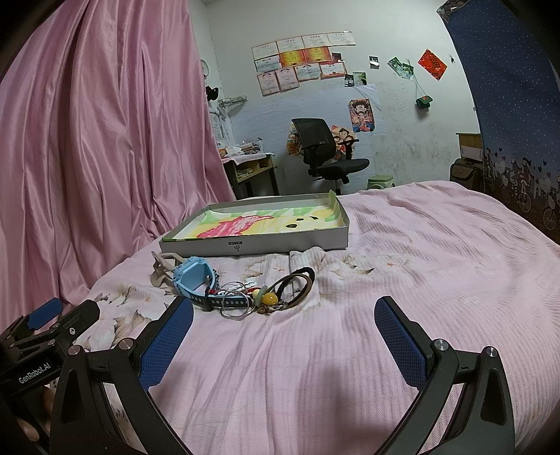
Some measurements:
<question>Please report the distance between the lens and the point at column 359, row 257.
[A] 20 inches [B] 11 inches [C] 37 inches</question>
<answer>[B] 11 inches</answer>
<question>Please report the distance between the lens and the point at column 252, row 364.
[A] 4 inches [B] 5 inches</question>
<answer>[B] 5 inches</answer>
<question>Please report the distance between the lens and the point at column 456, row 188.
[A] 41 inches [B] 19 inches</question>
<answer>[B] 19 inches</answer>
